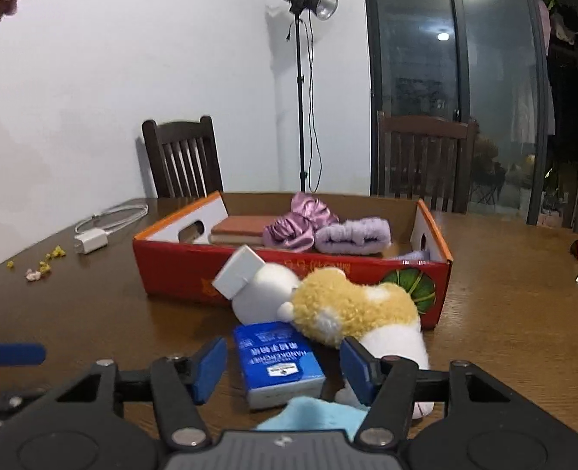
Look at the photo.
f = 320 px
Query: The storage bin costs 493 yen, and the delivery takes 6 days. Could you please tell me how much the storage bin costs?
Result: The storage bin costs 493 yen.
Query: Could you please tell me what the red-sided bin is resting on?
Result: A wooden table
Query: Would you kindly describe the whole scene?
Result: A red-sided bin holding soft purple and grey items stands on a brown wooden table, with a white and yellow soft toy, a blue and white pack and a light-blue item in front of it. Black gripper fingers reach in from the bottom edge. Dark wooden chairs, a white wall and tall dark windows are in the background.
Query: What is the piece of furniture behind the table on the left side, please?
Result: A dark wooden chair
Query: Calculate the distance from the surface at (x=118, y=97) to the yellow plush near (x=352, y=301).
Result: Best guess: 0.909 m.
